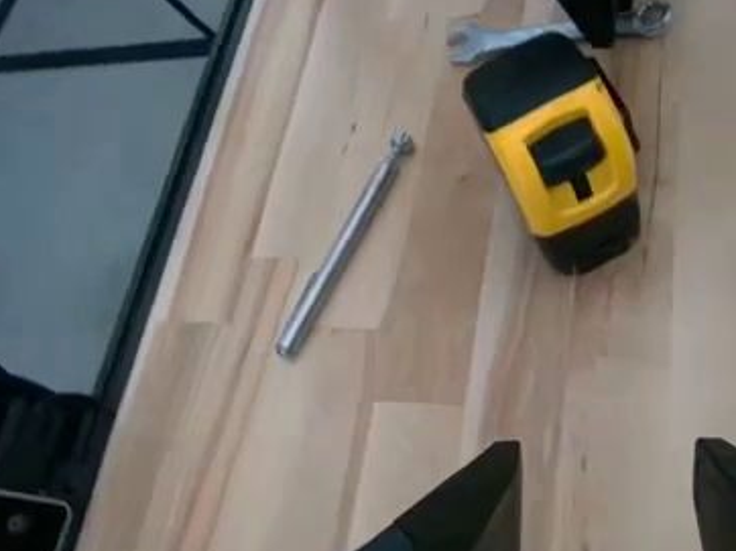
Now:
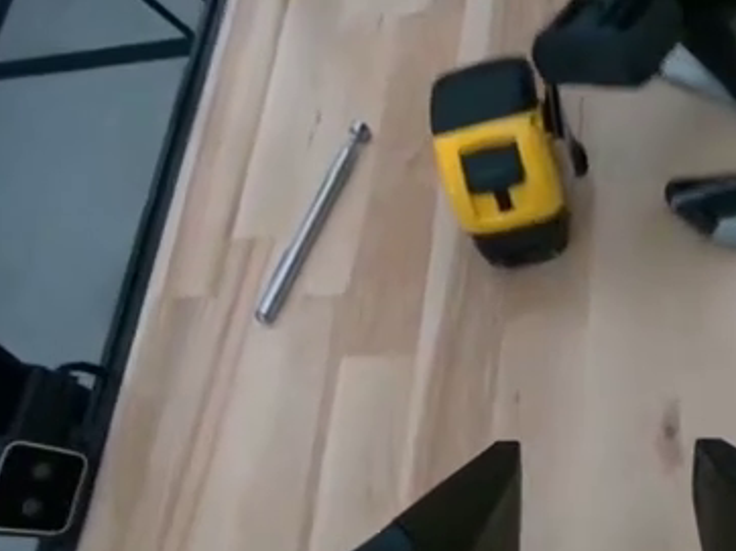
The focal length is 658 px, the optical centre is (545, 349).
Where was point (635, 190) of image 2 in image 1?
[725, 227]
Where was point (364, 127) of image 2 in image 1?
[407, 138]
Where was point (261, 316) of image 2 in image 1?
[282, 349]
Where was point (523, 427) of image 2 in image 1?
[591, 497]
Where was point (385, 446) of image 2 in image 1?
hidden
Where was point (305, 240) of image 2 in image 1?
[337, 264]
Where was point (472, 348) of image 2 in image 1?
[531, 400]
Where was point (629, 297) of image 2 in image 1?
[717, 349]
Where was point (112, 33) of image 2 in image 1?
[121, 31]
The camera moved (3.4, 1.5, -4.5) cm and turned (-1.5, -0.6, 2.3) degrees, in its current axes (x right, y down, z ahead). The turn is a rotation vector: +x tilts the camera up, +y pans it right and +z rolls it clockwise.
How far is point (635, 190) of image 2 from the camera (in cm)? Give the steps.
In image 1: (725, 227)
Lens distortion: small
Corrected for the turn = (725, 227) rotated by (1.5, 0.6, -2.3) degrees = (728, 201)
Parallax in x = 728 - 635 = 93 px
Pixels from centre = 728 - 545 = 183 px
Depth = (focal length * move right - pixels from centre * move ahead) / parallax = (658 * 3.4 - 183 * (-4.5)) / 93 = (2237.2 - (-823.5)) / 93 = 3060.7 / 93 = 32.9 cm
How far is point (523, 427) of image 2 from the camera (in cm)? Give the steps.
In image 1: (591, 497)
Lens distortion: small
Corrected for the turn = (591, 497) rotated by (1.5, 0.6, -2.3) degrees = (603, 477)
Parallax in x = 603 - 523 = 80 px
Pixels from centre = 603 - 545 = 58 px
Depth = (focal length * move right - pixels from centre * move ahead) / parallax = (658 * 3.4 - 58 * (-4.5)) / 80 = (2237.2 - (-261)) / 80 = 2498.2 / 80 = 31.2 cm
